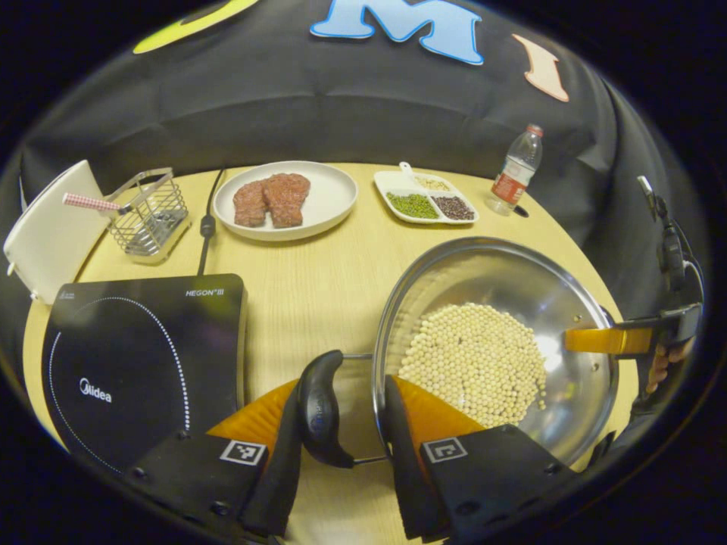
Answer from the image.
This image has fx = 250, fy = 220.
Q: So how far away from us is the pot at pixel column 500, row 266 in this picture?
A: 231 mm.
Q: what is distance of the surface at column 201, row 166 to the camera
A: 383 mm.
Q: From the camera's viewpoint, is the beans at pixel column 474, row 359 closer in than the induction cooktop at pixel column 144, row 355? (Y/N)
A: N.
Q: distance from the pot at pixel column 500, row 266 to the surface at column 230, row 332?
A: 264 mm.
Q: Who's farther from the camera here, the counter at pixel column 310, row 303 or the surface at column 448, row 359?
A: The counter at pixel column 310, row 303.
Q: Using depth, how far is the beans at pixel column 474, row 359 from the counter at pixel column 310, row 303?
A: 177 mm.
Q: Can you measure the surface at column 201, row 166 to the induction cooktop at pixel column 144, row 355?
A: 460 mm.
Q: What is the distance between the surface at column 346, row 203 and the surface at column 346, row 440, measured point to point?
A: 323 mm.
